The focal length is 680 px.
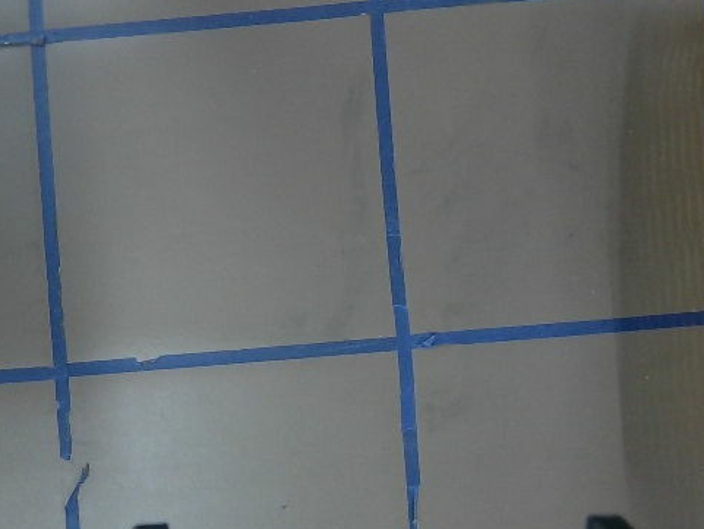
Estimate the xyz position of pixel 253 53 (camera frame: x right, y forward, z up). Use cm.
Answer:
(-6.9, 48.1, 14.8)

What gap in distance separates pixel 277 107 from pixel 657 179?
27.0 centimetres

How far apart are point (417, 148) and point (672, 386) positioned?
0.242 m

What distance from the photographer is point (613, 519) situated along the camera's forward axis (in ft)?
0.467

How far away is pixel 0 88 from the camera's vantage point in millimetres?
476

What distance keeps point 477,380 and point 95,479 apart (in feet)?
0.910

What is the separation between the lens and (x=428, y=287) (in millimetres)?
478

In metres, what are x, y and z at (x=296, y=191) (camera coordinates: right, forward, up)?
(-0.039, 0.478, 0.051)

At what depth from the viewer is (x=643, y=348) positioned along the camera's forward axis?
1.573 feet

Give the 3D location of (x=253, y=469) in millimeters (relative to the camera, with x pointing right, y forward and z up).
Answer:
(-69, 469, -144)

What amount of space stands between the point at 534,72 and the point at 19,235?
0.380 m

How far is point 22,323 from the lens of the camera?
47.0cm

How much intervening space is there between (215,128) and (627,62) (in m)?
0.291

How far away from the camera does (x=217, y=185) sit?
1.565 feet

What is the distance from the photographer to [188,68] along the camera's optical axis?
0.480 meters

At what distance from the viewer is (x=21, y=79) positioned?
0.477 m

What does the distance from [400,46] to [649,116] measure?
180 millimetres

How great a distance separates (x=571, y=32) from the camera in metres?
0.488
